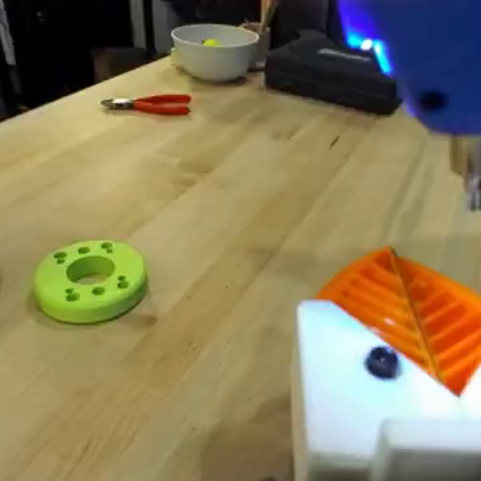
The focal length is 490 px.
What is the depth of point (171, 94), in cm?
80.2
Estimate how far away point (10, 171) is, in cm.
56.1
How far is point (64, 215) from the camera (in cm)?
49.8
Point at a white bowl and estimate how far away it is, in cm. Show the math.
Position in the image: (217, 64)
Opposite edges: (174, 52), (254, 52)
Size in the image = 254 - 174 = 80 px
True size ≈ 13.5 cm
Depth = focal length · true size / size in the image = 490 · 13.5 / 80 = 82.7 cm
